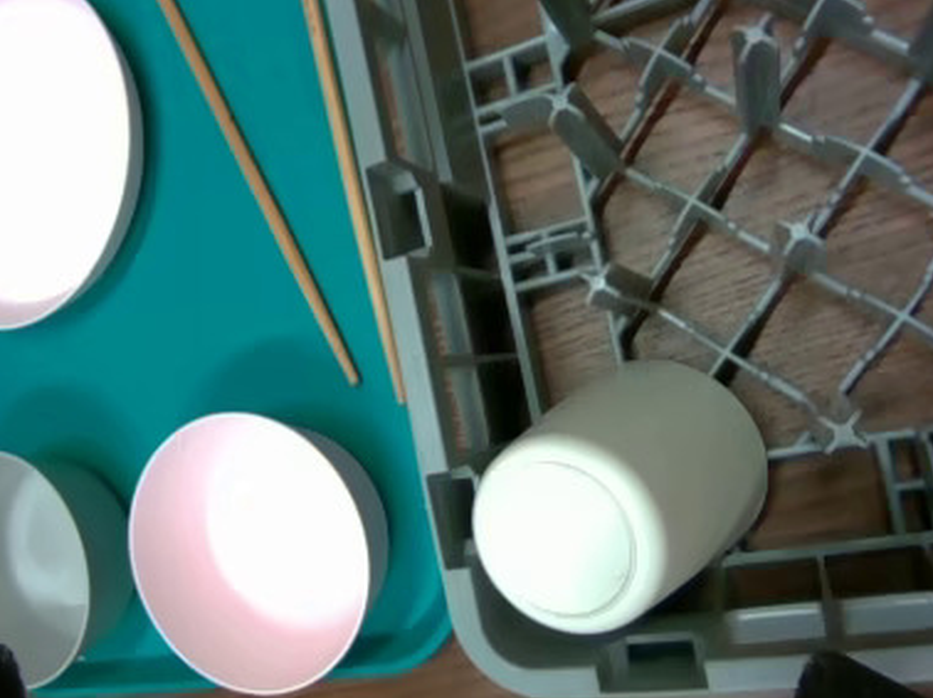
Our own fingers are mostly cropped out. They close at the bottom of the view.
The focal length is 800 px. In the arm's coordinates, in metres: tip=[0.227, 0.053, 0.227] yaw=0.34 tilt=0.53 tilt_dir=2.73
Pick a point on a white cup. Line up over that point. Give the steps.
White cup: pixel (623, 489)
Where the gripper would land: (591, 502)
Gap right in the image ≈ 0.008 m
Gap up in the image ≈ 0.004 m
Image right, in the arm's axes = (cos(yaw), sin(yaw)) = (cos(0.34), sin(0.34)) = (0.943, 0.333)
Image up, in the arm's axes = (-sin(yaw), cos(yaw)) = (-0.333, 0.943)
Move = gap right * image right + gap up * image up = 0.008 * (0.943, 0.333) + 0.004 * (-0.333, 0.943) = (0.006, 0.006) m
New position = tip + move = (0.227, 0.053) + (0.006, 0.006) = (0.233, 0.059) m
Length of the move = sqrt(0.006^2 + 0.006^2) = 0.008 m
Lined up to begin with (within 0.02 m)? 0.008 < 0.02, so yes
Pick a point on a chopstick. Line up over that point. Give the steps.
Chopstick: pixel (304, 279)
Where the gripper would land: (591, 502)
Gap right in the image ≈ -0.151 m
Gap up in the image ≈ 0.067 m
Image right, in the arm's axes = (cos(yaw), sin(yaw)) = (cos(0.34), sin(0.34)) = (0.943, 0.333)
Image up, in the arm's axes = (-sin(yaw), cos(yaw)) = (-0.333, 0.943)
Move = gap right * image right + gap up * image up = -0.151 * (0.943, 0.333) + 0.067 * (-0.333, 0.943) = (-0.165, 0.013) m
New position = tip + move = (0.227, 0.053) + (-0.165, 0.013) = (0.062, 0.066) m
Length of the move = sqrt((-0.165)^2 + 0.013^2) = 0.166 m
Lined up to begin with (within 0.02 m)? 0.166 >= 0.02, so no
